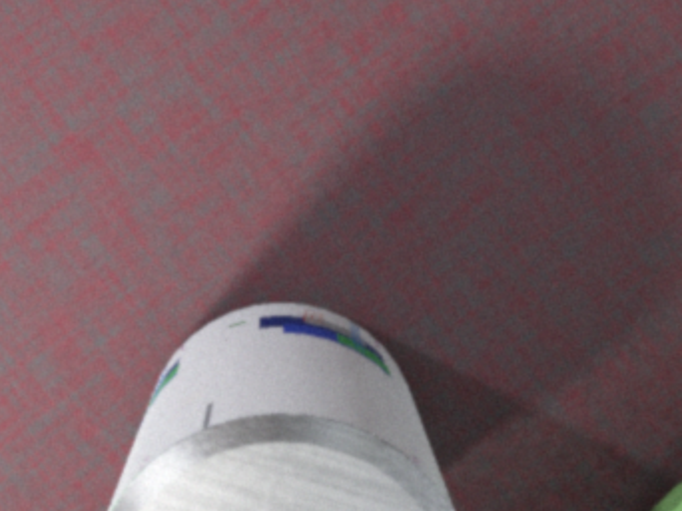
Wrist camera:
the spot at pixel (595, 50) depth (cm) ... 32.0
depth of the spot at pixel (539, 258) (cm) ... 32.9
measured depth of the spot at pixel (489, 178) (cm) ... 32.5
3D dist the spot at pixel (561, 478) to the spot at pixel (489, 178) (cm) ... 8.8
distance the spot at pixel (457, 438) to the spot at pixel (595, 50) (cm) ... 11.3
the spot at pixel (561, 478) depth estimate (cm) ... 34.0
